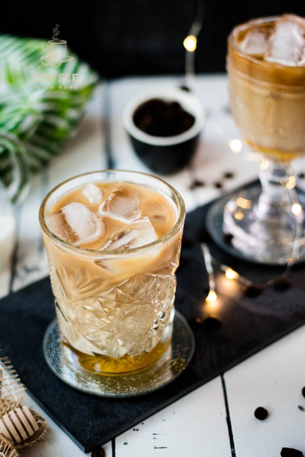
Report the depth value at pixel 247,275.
Roughly 61.1 centimetres.
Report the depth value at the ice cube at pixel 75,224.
Roughly 48.7 centimetres.
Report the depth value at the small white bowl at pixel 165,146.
Roughly 69.4 centimetres.
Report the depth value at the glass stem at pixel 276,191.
Roughly 65.6 centimetres.
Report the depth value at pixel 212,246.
Roughly 63.8 centimetres.
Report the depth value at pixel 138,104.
Roughly 73.2 centimetres.
